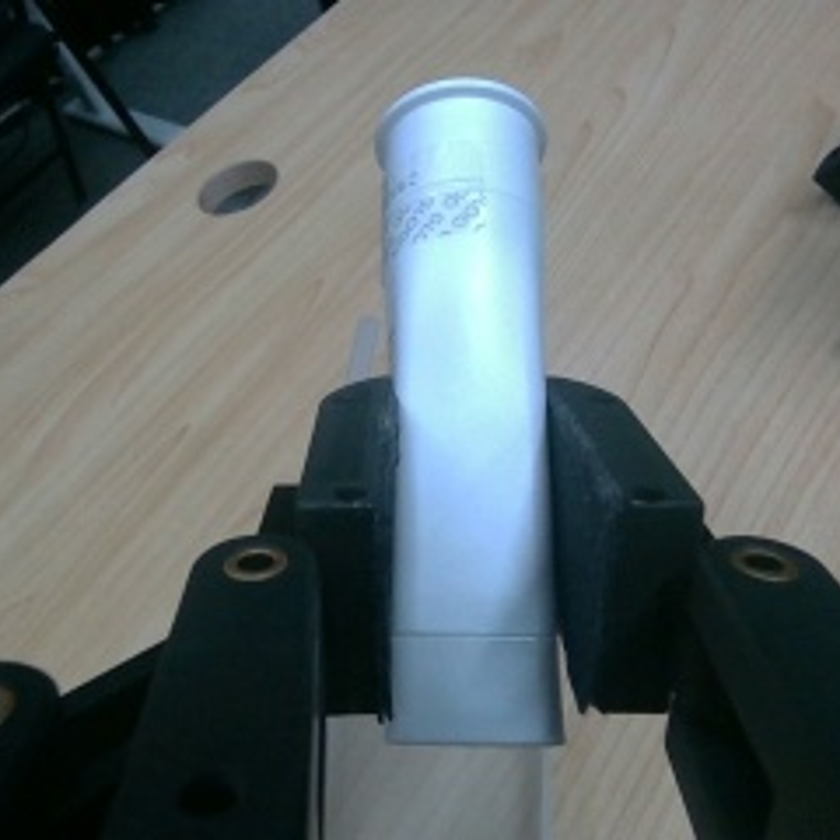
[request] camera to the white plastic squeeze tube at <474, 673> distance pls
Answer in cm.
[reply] 9.0 cm
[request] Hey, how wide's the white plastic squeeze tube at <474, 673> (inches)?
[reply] 0.7 in
